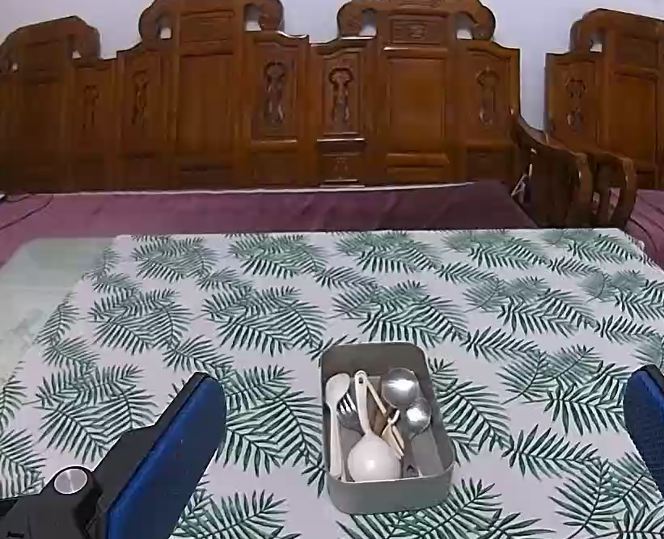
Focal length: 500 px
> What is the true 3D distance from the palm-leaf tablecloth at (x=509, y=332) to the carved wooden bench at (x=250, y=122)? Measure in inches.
roughly 47.3 inches
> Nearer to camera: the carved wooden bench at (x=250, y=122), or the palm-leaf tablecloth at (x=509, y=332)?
the palm-leaf tablecloth
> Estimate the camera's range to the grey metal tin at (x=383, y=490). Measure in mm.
roughly 427 millimetres
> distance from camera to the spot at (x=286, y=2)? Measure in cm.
roughly 150.2 centimetres
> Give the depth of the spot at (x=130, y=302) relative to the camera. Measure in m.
roughly 0.807 metres
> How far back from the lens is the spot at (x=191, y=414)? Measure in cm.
roughly 10.7 centimetres
